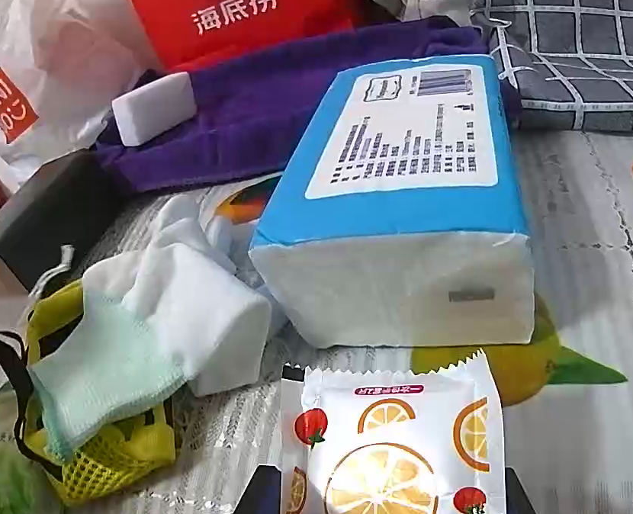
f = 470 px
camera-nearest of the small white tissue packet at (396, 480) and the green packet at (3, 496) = small white tissue packet
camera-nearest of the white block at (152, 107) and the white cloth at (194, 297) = white cloth
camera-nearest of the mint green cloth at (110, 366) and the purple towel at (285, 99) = mint green cloth
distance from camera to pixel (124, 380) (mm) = 159
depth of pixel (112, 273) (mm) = 196
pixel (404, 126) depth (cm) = 18
